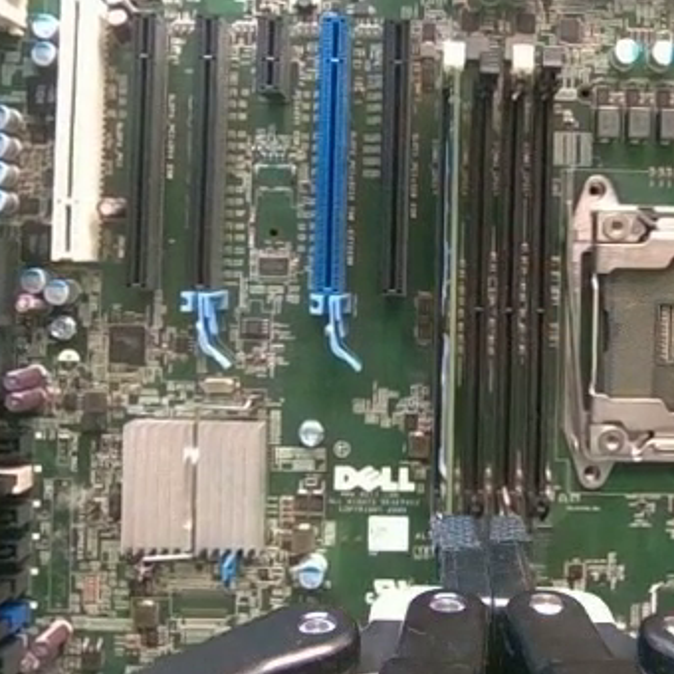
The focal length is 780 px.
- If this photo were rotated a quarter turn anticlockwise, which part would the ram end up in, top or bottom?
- top
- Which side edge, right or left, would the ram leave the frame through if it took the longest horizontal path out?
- left
